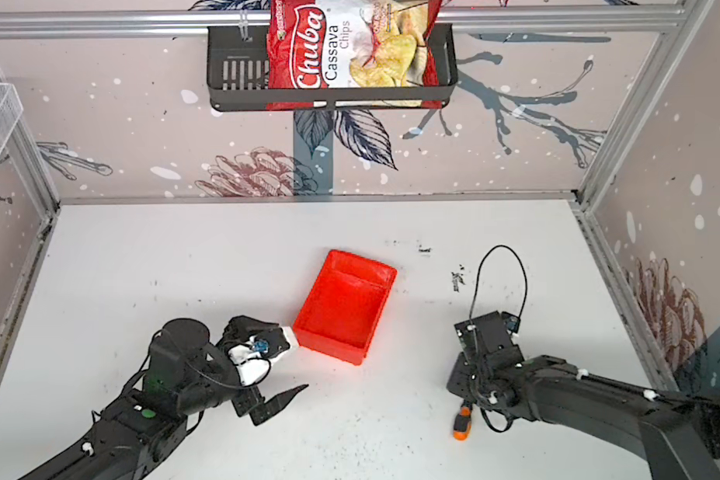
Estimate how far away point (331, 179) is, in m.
1.254
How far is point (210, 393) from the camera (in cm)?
70.1
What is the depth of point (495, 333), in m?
0.754
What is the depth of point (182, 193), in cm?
125.6
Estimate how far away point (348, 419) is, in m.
0.915
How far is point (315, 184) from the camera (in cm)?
126.0
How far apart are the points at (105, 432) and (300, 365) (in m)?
0.440
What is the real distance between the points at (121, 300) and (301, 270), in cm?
35.0
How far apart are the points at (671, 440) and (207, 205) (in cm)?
98.7
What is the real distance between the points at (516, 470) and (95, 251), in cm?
86.3
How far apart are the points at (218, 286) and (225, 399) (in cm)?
38.7
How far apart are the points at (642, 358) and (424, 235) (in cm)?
45.0
